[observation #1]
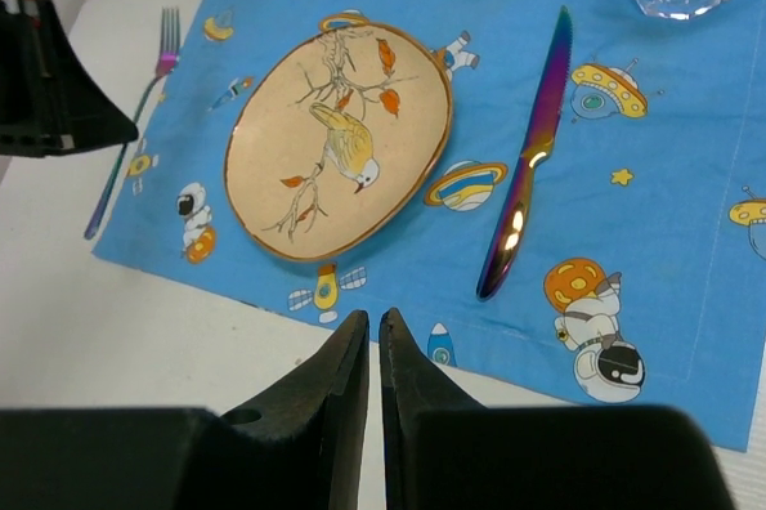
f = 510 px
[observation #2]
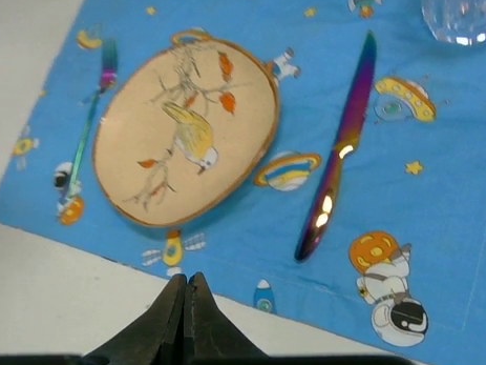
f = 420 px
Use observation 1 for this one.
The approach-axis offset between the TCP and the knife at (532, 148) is 18.8 cm.
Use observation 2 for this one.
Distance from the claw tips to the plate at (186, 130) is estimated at 28.8 cm.
